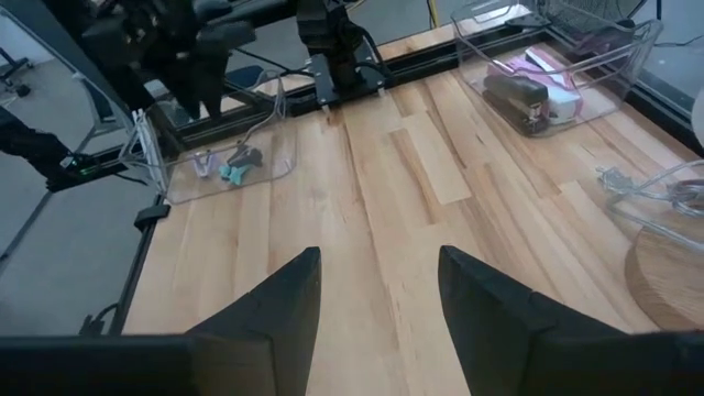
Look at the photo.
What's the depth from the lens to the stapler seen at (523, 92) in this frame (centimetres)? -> About 48.3 centimetres from the camera.
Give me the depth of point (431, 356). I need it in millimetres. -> I'd estimate 335 millimetres.
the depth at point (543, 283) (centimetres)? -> 35.5 centimetres, roughly.
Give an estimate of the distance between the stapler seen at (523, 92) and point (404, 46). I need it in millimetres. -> 351 millimetres
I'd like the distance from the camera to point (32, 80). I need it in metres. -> 4.454 metres from the camera.
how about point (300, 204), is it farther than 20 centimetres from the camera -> Yes
